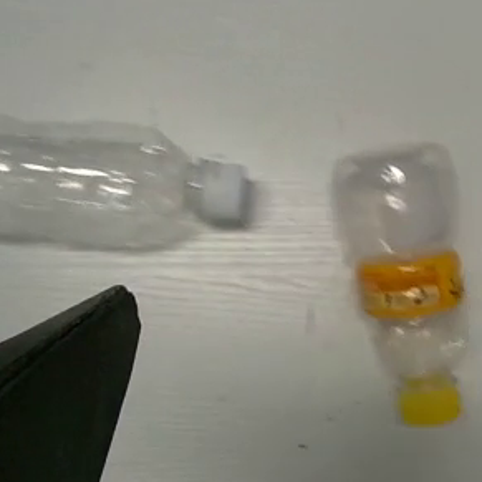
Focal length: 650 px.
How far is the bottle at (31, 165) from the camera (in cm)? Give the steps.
True size ≈ 6.9 cm
Edge pixels: (26, 241), (35, 122)
Size in pixels = √((35 − 26)² + (241 − 122)²) = 119 px
Distance from the camera = focal length × true size ÷ size in pixels = 650 × 6.9 ÷ 119 = 37.7 cm
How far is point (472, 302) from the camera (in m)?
0.374
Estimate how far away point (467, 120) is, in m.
0.385
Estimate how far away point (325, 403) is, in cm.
36.4
